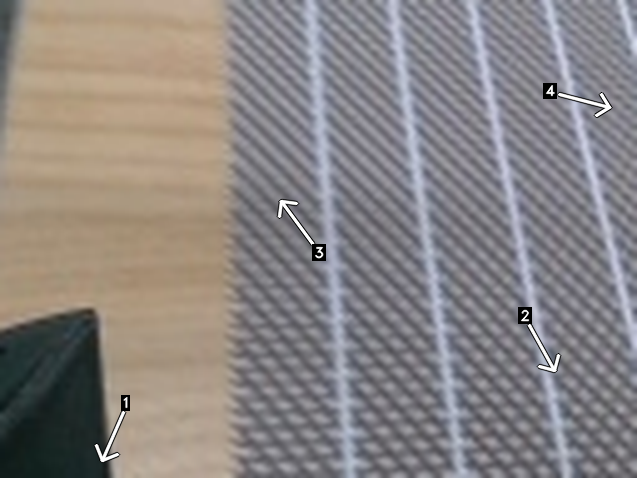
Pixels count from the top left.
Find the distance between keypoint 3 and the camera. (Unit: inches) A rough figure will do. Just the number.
6
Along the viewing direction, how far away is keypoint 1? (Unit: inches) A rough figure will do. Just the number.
4
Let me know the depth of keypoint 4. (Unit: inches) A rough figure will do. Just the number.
6
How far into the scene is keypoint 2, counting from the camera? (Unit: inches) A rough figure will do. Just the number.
5
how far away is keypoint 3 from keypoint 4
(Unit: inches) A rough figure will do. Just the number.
2
